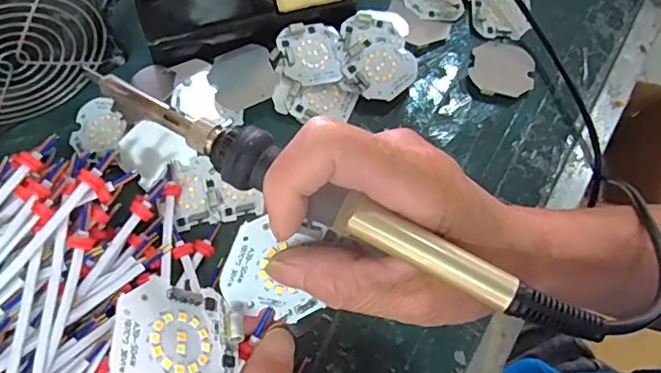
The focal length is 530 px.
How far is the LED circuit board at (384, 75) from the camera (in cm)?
37.8
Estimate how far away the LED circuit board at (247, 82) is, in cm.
37.4
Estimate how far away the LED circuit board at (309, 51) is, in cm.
37.3
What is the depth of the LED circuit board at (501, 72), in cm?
39.4
